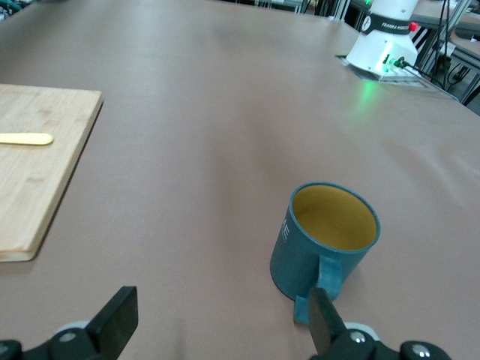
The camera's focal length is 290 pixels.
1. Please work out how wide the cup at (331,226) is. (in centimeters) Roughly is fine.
7 cm
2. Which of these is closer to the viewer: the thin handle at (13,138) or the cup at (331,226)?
the cup
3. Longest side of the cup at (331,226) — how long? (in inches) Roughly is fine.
5 in
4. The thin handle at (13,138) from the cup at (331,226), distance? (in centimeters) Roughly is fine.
40 cm
